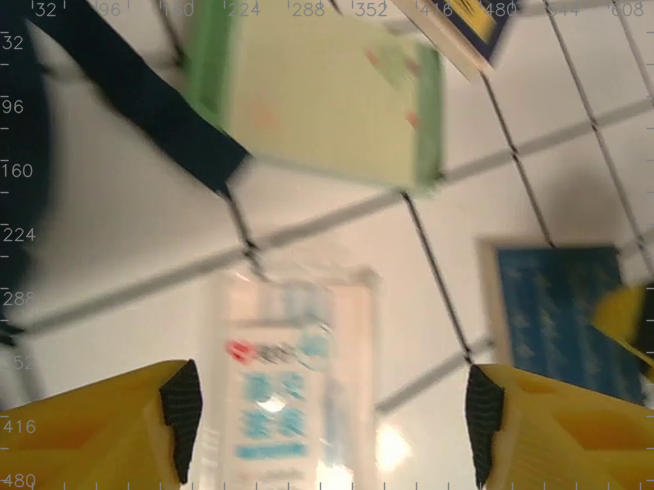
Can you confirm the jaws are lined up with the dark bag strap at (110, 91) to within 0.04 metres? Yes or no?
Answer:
no
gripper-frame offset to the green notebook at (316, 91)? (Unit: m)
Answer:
left by 0.007, then up by 0.028, then forward by 0.170
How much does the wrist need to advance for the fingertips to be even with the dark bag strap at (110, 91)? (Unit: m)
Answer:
0.134
